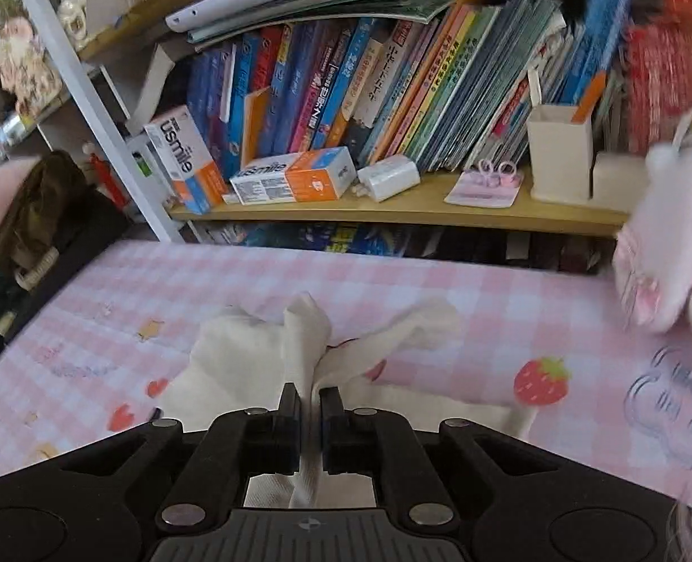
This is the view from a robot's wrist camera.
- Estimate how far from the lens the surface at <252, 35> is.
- 39.9 cm
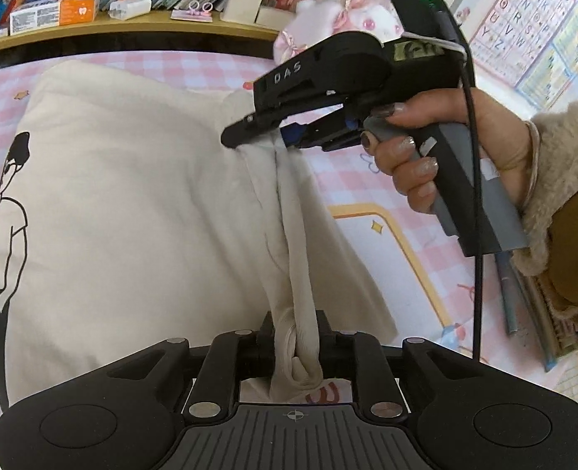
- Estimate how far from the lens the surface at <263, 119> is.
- 18.9 cm
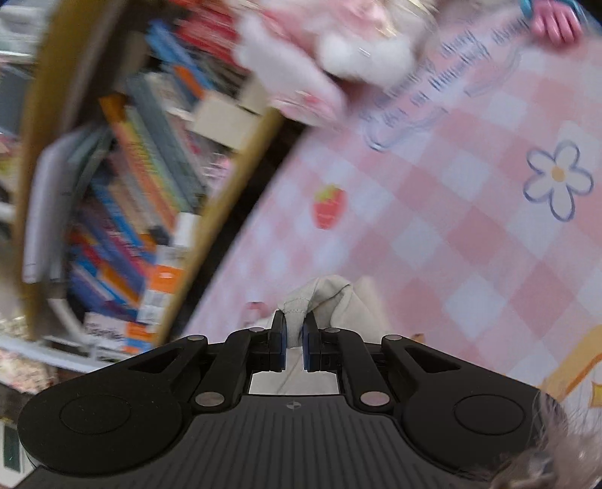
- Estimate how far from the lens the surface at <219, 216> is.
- 35.4 cm
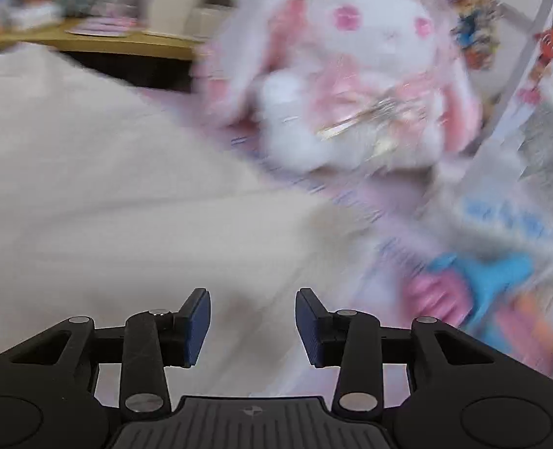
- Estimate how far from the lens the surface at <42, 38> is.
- 30.7 cm
